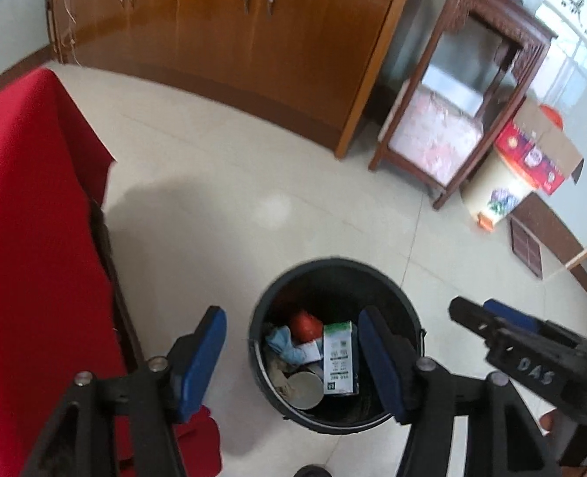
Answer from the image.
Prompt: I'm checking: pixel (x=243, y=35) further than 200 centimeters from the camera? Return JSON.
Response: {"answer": false}

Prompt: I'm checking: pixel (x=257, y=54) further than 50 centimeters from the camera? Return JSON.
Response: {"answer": true}

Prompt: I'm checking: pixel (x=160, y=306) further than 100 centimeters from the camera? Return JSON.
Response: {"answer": false}

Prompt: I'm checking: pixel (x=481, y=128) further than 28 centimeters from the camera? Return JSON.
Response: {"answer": true}

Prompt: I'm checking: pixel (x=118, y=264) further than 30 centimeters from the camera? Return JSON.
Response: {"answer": true}

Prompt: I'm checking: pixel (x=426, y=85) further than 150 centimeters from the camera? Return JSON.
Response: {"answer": false}

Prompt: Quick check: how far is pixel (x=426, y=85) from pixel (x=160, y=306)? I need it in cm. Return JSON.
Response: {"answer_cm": 102.4}

